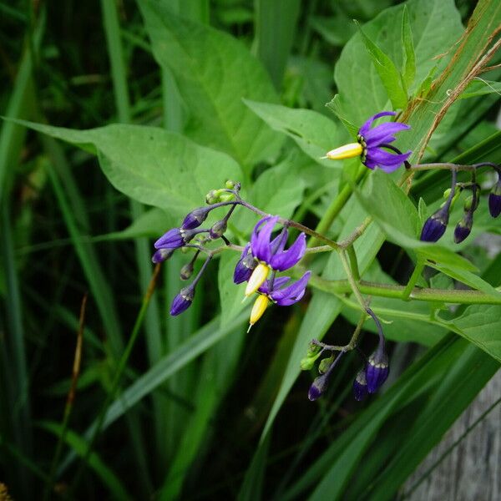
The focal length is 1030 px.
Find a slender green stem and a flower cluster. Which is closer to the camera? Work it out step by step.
Slender green stem: pixel (117, 377), depth ≈ 24.8 cm
Flower cluster: pixel (249, 261), depth ≈ 17.9 cm
Comparison: 17.9 < 24.8
Closer: flower cluster
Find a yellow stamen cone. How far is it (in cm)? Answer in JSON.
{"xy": [258, 309], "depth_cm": 18.2}
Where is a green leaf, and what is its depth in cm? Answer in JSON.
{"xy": [152, 163], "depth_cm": 22.5}
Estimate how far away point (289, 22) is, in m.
0.266
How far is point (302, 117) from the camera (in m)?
0.222
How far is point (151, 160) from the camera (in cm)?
22.5
